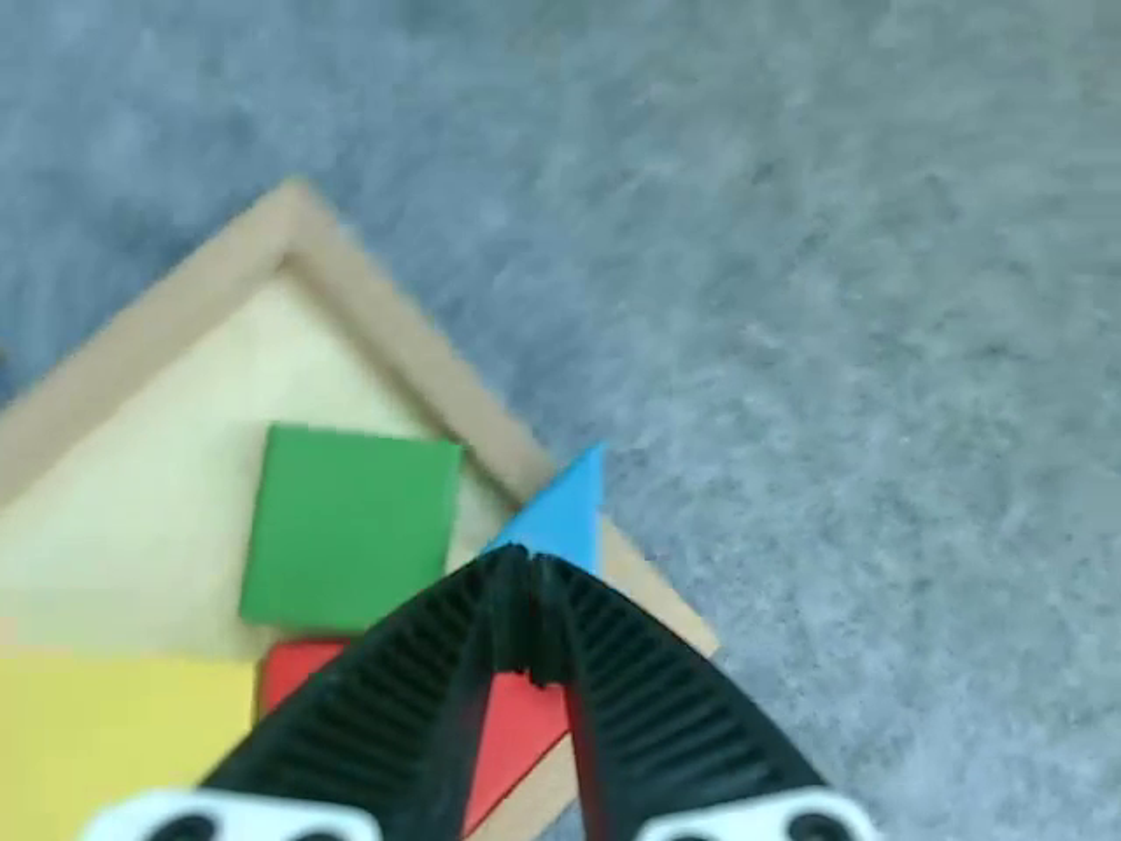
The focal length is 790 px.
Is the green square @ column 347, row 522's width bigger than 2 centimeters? yes
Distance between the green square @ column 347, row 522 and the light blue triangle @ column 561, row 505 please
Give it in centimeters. 3.9 centimeters
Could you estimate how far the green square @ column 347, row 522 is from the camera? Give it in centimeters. 14.3 centimeters
